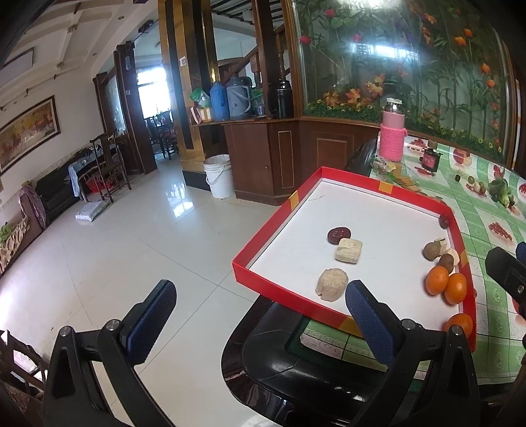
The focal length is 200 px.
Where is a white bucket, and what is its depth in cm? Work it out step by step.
Position in the image: (219, 176)
Opposite edges: (215, 155), (222, 199)
Size in pixels = √((222 - 215)² + (199 - 155)²) = 45 px
Real size ≈ 45.0 cm
Depth = focal length × real size / size in pixels = 200 × 45.0 / 45 = 200.0 cm
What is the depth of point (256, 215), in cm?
166.5
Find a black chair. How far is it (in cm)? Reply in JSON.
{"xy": [296, 361], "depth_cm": 13.2}
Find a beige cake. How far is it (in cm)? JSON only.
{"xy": [332, 285], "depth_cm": 16.3}
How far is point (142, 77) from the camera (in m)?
3.247
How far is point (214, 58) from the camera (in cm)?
155.7
